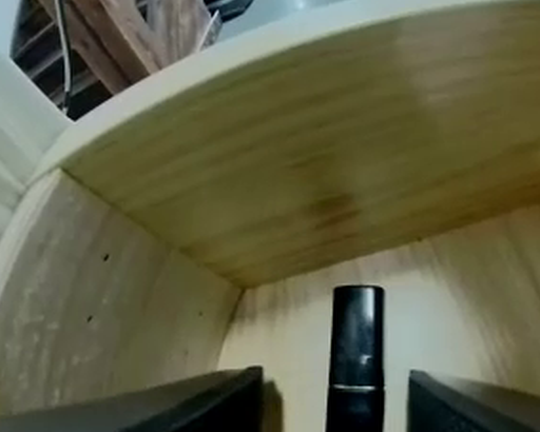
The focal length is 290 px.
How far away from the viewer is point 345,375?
96 millimetres

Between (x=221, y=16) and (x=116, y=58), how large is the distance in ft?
4.22

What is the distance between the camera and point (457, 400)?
5.7 cm

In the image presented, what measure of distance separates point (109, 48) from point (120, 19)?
8.4 centimetres

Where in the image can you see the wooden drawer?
(482, 124)

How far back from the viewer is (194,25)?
1459mm

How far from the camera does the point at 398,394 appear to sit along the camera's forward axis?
87 mm

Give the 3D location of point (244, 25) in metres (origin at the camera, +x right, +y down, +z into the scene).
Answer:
(-0.197, -1.156, 1.628)

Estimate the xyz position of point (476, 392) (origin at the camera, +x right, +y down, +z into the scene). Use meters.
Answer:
(0.054, 0.049, 0.057)

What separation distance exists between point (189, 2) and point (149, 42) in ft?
2.80

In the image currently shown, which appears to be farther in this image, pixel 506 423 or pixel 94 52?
pixel 94 52

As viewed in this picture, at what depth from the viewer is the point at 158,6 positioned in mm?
1129

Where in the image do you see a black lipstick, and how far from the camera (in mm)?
[354,385], 91 mm

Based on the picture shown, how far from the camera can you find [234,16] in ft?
5.78

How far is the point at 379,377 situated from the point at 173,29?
1557mm

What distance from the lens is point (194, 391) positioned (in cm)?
7.6

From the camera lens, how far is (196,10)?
1.51 m
